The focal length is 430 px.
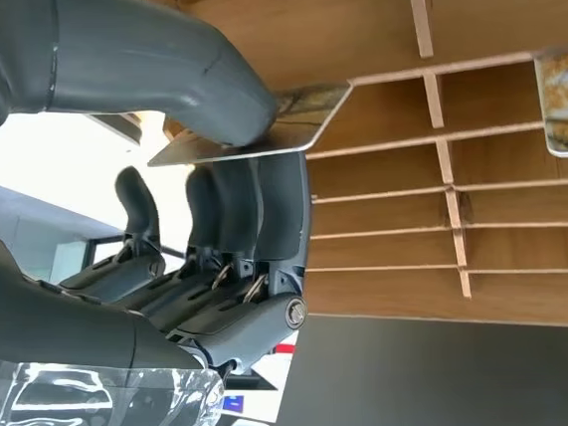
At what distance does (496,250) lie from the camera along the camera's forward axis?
186mm

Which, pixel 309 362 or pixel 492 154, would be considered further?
pixel 309 362

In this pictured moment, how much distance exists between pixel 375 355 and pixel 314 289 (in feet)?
0.296

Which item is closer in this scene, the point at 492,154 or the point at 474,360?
the point at 492,154

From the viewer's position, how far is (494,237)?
188 mm

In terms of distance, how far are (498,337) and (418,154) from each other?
0.551 ft

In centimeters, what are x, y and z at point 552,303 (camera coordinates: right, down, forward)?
(12.1, 4.1, 19.6)

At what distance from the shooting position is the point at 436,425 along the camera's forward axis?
0.256m

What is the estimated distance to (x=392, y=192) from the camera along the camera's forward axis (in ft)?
0.548

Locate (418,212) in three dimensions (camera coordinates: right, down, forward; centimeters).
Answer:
(5.7, 0.0, 18.3)

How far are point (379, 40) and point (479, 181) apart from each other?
6.3 cm

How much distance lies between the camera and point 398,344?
0.296m

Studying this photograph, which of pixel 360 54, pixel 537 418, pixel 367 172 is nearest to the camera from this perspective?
pixel 360 54

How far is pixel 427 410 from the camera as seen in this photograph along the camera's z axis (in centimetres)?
26.3

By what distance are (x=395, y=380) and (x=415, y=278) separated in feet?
0.321

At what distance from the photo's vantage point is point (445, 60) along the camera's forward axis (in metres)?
0.121

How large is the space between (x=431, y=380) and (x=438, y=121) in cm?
19.5

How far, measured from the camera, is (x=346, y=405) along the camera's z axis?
0.284 metres

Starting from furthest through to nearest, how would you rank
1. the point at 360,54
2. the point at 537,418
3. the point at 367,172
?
the point at 537,418 → the point at 367,172 → the point at 360,54

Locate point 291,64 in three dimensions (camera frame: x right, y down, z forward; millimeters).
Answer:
(2, -48, 140)

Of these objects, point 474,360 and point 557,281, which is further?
point 474,360

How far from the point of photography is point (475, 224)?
0.559ft
